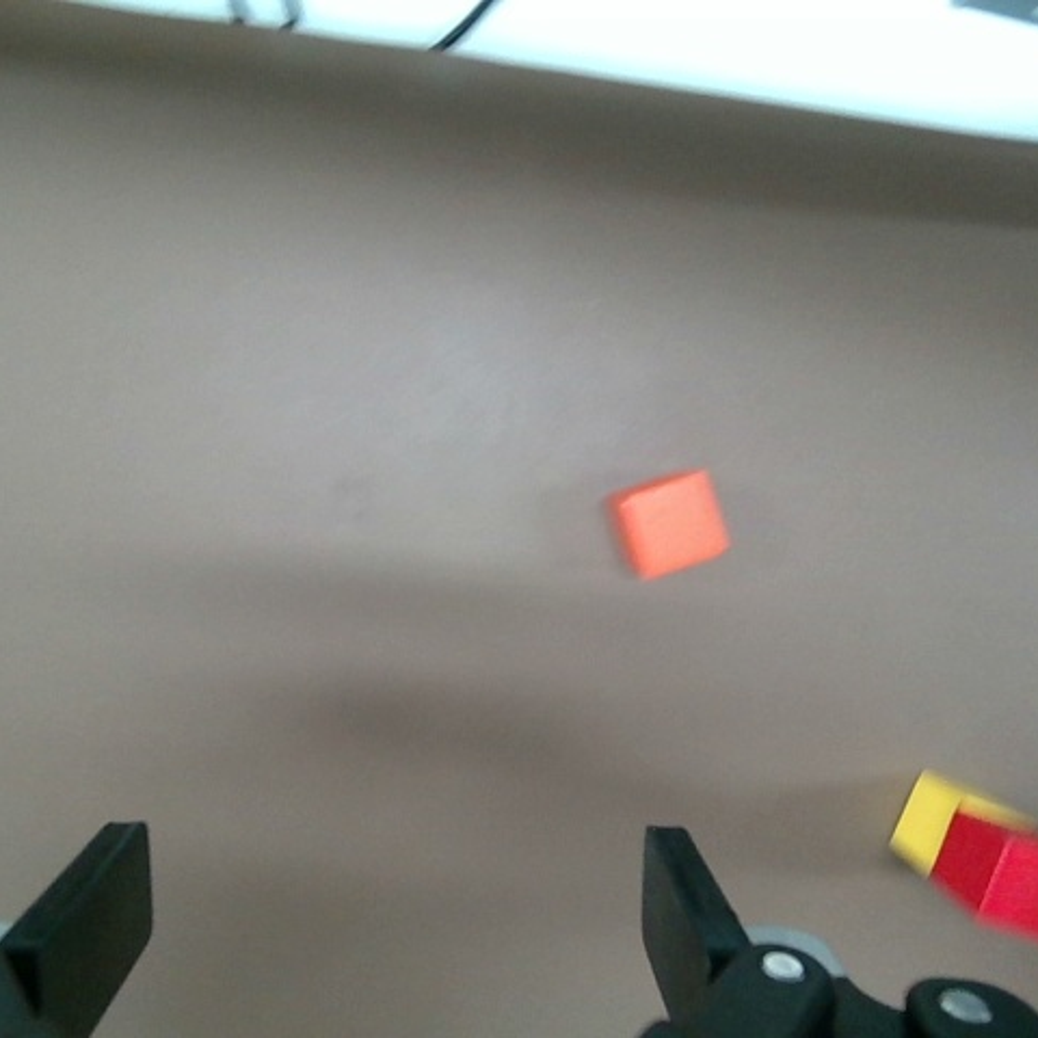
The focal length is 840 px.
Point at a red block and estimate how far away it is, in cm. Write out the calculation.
Position in the image: (1019, 881)
Edge pixels: (991, 925), (1024, 833)
Apparent span = sqrt((1024 - 991)^2 + (925 - 833)^2) = 98 px
True span: about 5.5 cm
Distance = focal length * true span / apparent span = 840 * 5.5 / 98 = 47.1 cm
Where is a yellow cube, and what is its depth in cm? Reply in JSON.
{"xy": [933, 801], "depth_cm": 53.4}
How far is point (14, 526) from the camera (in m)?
0.532
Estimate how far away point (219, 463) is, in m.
0.530
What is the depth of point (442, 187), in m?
0.519
